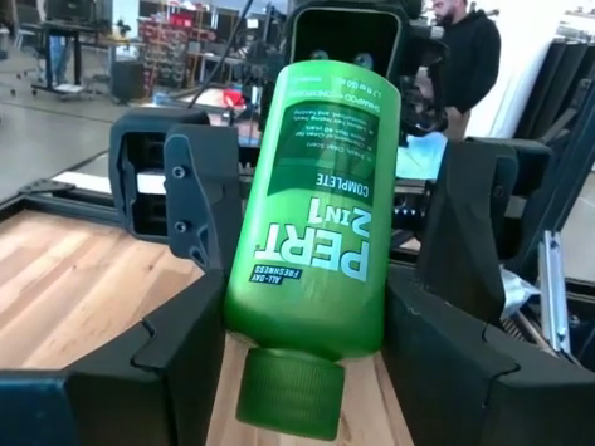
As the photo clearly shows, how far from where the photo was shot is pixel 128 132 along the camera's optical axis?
165mm

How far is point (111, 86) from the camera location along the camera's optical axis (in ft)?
14.689

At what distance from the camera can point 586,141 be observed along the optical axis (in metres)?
0.526

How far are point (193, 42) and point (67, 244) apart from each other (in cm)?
438.0

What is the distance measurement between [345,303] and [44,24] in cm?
548.4

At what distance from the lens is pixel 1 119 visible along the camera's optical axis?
372.7 centimetres

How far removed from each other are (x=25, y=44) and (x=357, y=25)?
5643 mm

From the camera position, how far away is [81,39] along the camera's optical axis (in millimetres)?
4400

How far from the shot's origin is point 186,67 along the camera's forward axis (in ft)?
14.497

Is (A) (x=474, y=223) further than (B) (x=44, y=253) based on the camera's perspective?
No

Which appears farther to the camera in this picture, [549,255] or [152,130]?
[549,255]

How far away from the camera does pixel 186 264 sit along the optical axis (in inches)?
20.60

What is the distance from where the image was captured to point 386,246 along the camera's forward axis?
106 millimetres

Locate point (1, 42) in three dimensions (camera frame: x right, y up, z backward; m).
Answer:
(-3.263, 2.003, -4.201)

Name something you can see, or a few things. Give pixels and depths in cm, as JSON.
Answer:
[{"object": "green bottle", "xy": [317, 235], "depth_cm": 9.8}]

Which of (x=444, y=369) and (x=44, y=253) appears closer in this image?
(x=444, y=369)

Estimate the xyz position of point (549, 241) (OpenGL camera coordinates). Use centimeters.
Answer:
(33.0, -2.5, -56.3)

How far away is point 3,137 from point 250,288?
13.690 feet
